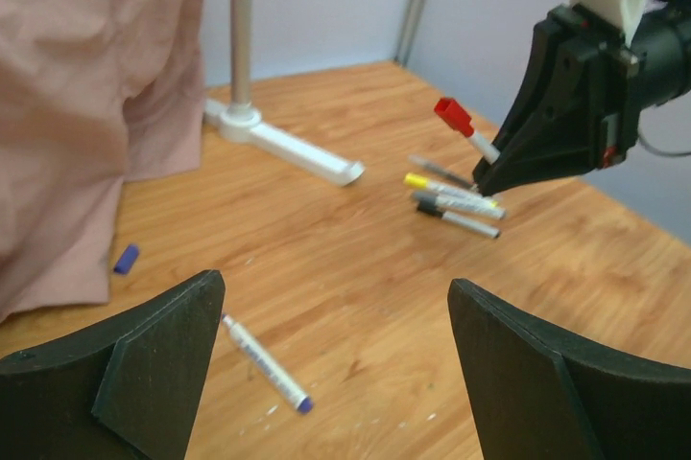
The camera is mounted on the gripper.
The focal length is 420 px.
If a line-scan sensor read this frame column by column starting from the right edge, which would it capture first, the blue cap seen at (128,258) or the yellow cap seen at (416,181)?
The yellow cap.
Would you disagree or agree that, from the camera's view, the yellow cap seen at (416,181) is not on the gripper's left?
Agree.
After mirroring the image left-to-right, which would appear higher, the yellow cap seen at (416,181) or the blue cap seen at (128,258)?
The yellow cap.
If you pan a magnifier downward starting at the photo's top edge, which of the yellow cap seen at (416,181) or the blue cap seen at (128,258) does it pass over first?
The yellow cap.
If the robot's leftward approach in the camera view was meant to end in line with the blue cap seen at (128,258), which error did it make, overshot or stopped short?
Stopped short.
